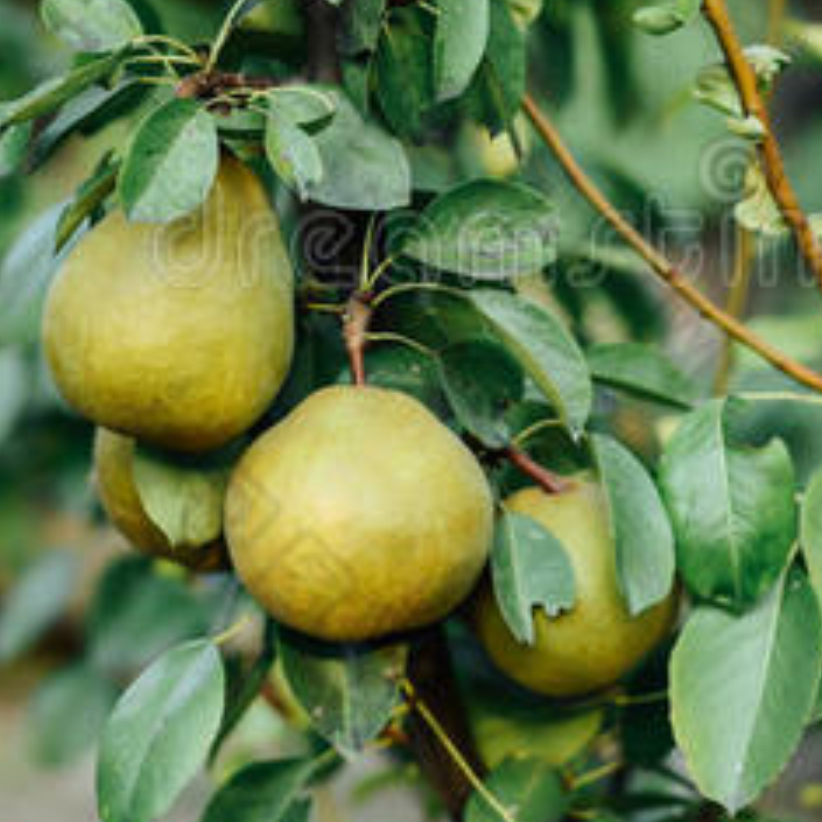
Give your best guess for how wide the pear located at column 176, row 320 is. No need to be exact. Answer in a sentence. The pear located at column 176, row 320 has a width of 0.07m.
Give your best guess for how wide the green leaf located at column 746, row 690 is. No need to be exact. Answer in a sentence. The green leaf located at column 746, row 690 has a width of 0.04m.
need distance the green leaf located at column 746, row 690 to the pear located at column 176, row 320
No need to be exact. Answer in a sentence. The distance from the green leaf located at column 746, row 690 to the pear located at column 176, row 320 is 0.19m.
